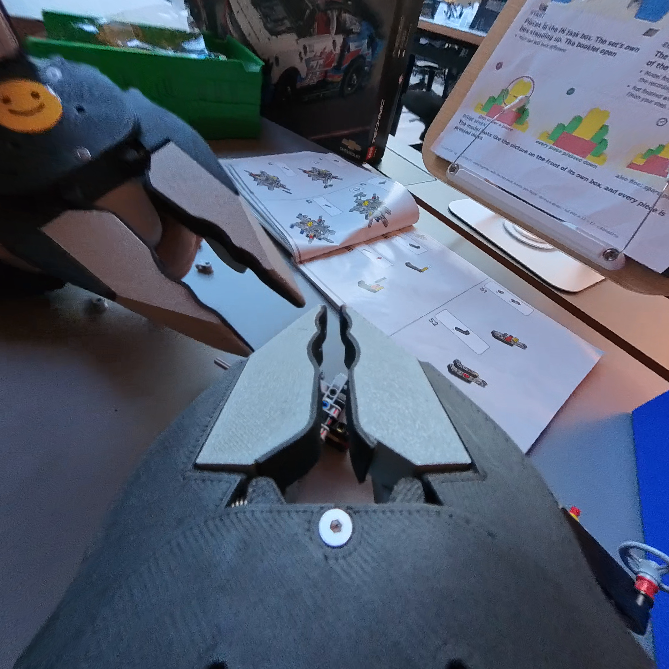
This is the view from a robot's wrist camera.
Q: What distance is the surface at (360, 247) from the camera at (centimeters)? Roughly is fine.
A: About 34 cm.
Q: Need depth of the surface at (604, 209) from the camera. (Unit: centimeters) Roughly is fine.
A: It's about 28 cm away.
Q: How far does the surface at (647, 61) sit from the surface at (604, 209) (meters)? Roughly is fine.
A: The distance is about 0.13 m.
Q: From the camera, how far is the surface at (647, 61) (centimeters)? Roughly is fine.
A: 26 cm from the camera.
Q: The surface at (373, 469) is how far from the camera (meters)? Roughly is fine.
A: 0.07 m.
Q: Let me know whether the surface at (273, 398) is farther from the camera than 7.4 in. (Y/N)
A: N
